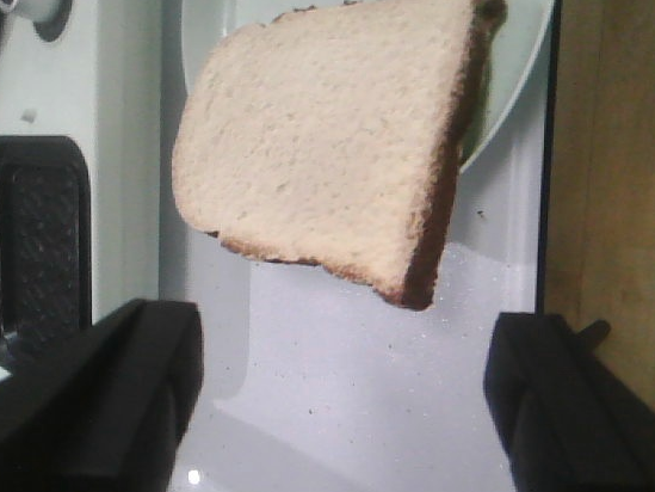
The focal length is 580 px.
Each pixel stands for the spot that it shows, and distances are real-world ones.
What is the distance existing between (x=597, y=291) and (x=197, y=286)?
2.659 ft

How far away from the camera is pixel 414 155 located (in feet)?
0.60

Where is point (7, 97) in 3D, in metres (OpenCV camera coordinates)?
(-0.182, -0.085, 0.339)

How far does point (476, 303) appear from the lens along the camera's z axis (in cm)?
21.9

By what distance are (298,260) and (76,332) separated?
0.16m

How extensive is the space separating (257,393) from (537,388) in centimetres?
23.5

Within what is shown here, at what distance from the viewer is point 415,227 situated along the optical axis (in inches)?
7.00

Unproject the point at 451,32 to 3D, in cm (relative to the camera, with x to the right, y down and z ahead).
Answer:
(4.0, -6.8, 18.4)

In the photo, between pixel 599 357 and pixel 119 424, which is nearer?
pixel 119 424

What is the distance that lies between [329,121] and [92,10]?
0.474 feet

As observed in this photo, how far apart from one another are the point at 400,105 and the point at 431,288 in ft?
0.20

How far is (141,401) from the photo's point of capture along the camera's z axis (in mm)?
82

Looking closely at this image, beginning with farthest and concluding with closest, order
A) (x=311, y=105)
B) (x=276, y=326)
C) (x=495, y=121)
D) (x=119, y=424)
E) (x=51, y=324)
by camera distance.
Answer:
(x=51, y=324), (x=276, y=326), (x=311, y=105), (x=495, y=121), (x=119, y=424)

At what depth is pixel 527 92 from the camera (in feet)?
0.65

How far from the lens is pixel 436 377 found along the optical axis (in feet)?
0.77

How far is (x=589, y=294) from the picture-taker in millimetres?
963

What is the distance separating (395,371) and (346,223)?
0.08 m

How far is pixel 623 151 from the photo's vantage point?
0.91 m

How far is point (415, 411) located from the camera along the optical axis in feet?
0.79

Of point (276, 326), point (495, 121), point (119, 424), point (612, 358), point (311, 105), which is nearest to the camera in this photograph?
point (119, 424)

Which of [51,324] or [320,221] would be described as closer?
[320,221]

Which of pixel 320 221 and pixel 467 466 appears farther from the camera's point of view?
pixel 467 466

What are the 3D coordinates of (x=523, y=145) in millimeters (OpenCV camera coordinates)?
(68, -35, 200)
